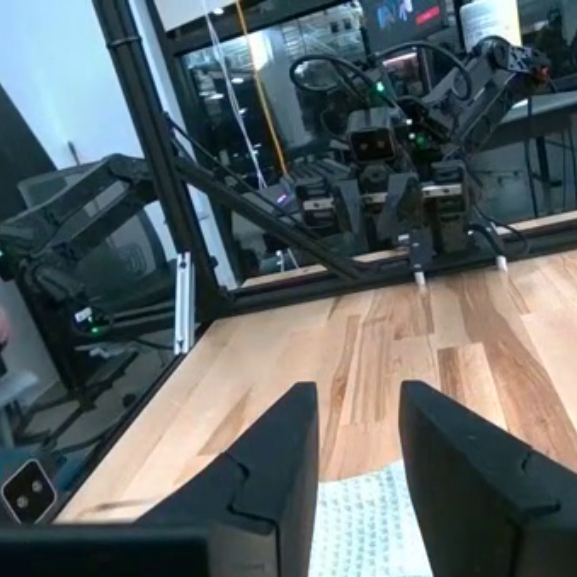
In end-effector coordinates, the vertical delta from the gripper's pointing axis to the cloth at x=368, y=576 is 18.1 centimeters down.
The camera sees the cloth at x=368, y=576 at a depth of 29.5 centimeters.
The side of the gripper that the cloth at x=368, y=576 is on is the right.
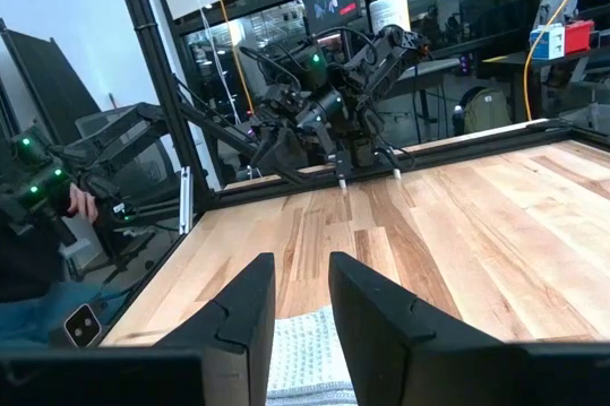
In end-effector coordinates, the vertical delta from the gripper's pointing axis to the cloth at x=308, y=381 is 18.1 centimeters down.
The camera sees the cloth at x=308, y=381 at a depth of 29.5 centimeters.
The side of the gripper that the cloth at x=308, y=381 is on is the right.
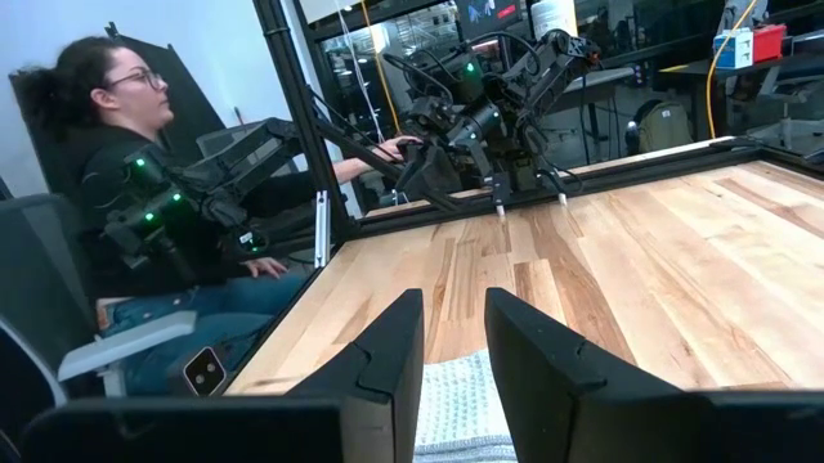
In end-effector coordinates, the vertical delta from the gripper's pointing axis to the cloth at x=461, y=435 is 18.1 centimeters down.
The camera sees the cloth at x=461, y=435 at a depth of 29.5 centimeters.
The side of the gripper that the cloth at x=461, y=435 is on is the right.
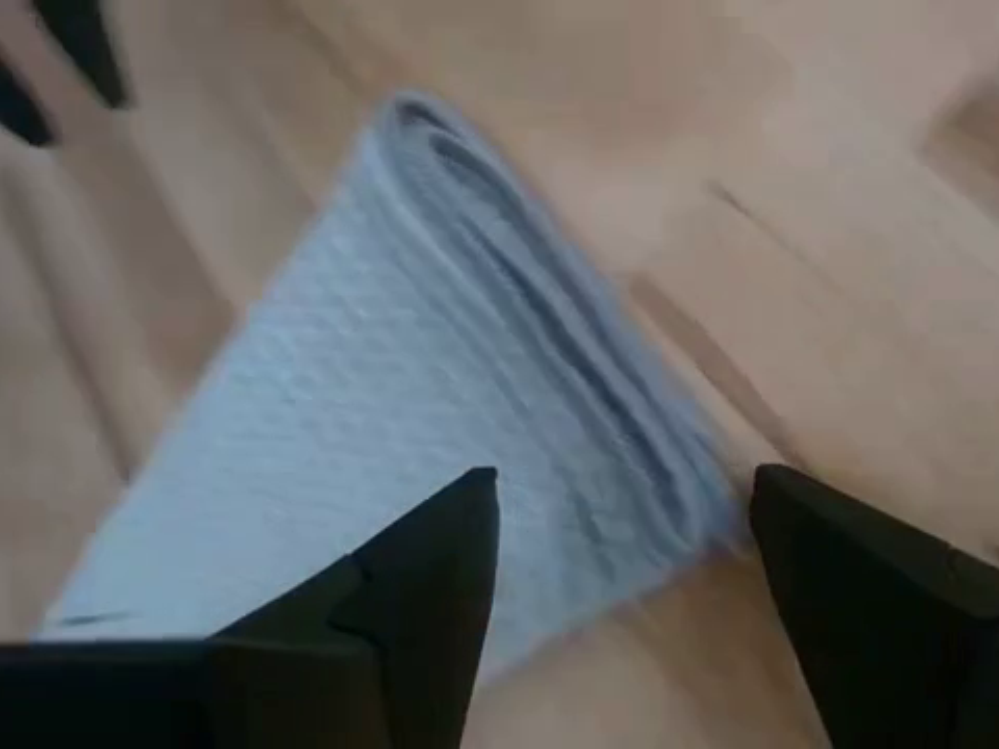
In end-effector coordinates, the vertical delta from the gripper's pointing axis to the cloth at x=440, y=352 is 1.3 centimeters up.
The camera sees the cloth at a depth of 13.6 centimeters.
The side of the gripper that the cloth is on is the left.
